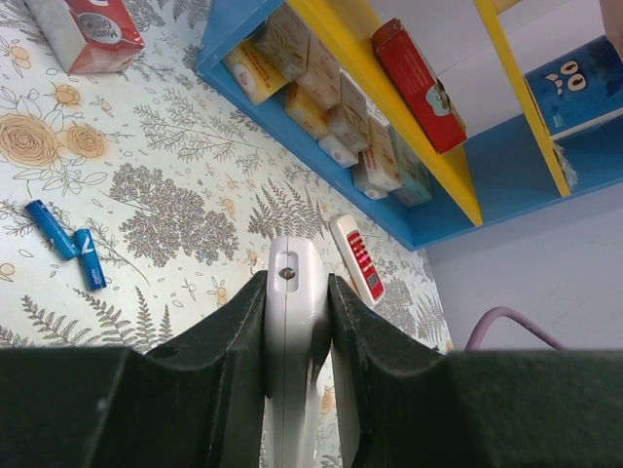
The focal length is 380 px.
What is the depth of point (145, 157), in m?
0.333
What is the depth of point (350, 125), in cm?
53.7
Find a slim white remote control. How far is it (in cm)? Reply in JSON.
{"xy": [345, 229], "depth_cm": 53.4}
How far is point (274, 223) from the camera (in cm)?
44.2
